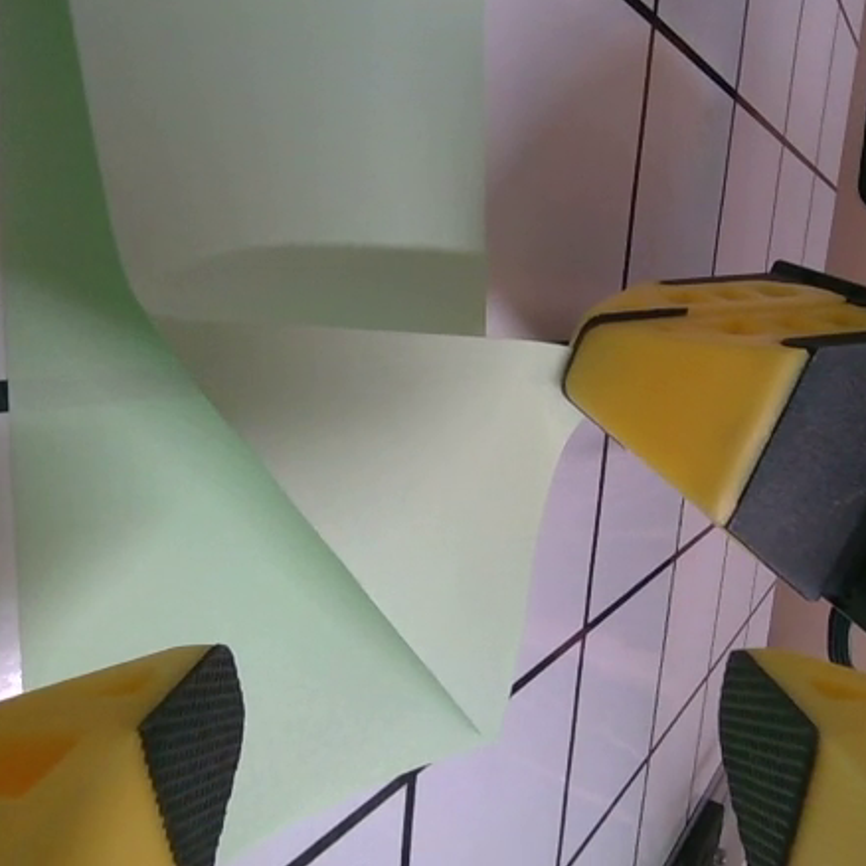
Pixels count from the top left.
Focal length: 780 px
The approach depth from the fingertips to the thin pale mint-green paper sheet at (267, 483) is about 4.3 cm.
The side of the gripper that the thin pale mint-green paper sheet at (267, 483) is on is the left.
